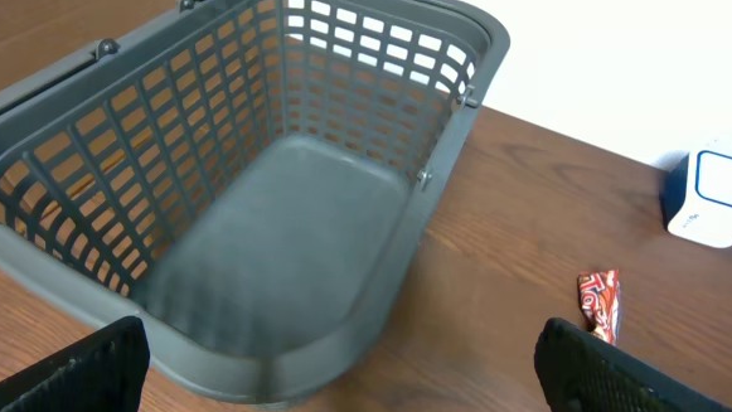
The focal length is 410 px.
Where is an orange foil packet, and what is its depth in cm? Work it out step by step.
Position in the image: (597, 284)
Edge pixels: (581, 307), (619, 307)
Size in pixels = 619 - 581 = 38 px
Physical size ~ 4.3 cm
Distance from the camera = focal length * physical size / size in pixels = 410 * 4.3 / 38 = 46.4 cm
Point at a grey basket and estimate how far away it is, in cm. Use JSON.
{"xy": [194, 182], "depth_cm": 50.7}
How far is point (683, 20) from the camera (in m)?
0.552
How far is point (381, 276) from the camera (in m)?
0.217
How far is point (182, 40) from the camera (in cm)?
40.5
